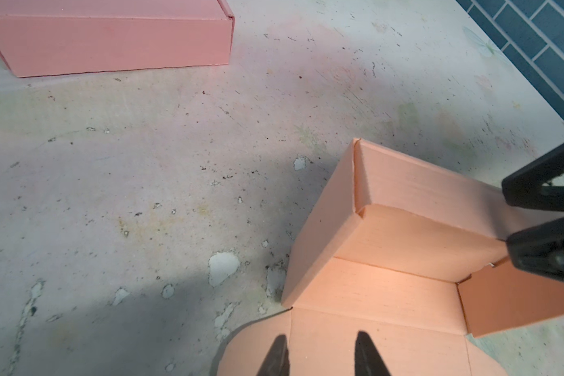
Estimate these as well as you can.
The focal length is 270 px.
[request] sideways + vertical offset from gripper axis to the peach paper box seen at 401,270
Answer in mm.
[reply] 60 right, 48 down
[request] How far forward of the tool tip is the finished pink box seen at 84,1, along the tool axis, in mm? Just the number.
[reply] 158
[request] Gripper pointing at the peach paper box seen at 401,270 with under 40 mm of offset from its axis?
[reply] No
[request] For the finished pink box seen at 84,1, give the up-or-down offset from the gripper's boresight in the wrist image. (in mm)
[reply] 111 up
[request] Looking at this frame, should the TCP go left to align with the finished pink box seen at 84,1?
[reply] Yes
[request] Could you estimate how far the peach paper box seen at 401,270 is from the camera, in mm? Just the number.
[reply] 193
